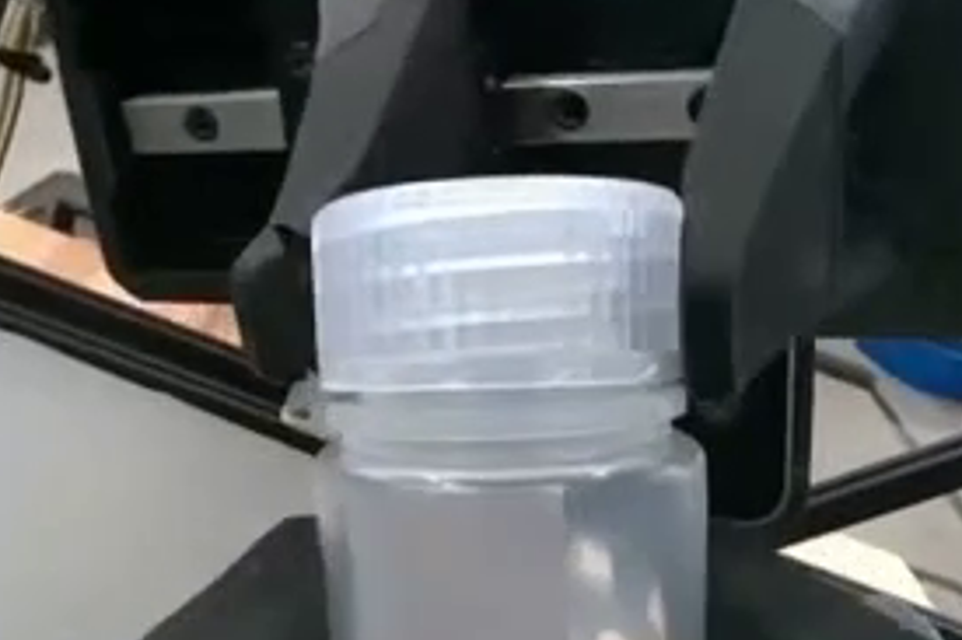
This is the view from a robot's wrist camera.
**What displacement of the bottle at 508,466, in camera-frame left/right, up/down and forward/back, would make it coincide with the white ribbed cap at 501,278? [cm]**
left by 0.1 centimeters; up by 1.4 centimeters; back by 0.3 centimeters

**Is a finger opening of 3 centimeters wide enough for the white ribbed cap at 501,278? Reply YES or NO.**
YES

